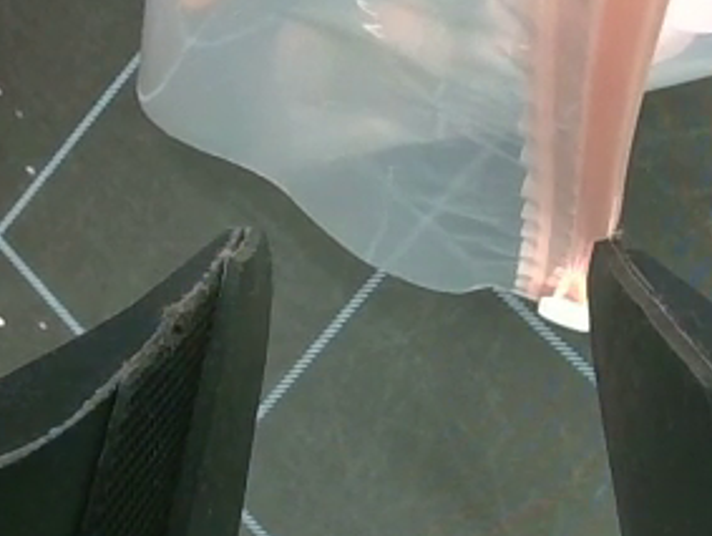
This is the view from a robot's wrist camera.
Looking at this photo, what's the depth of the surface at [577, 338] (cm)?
Close to 27.9 cm.
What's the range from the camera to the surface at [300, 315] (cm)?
30.7 cm.
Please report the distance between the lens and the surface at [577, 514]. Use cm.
That's 28.0 cm.
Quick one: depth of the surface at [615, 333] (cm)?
The depth is 13.0 cm.
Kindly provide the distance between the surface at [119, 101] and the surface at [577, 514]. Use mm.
About 191 mm.
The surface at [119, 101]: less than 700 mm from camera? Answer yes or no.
Yes.
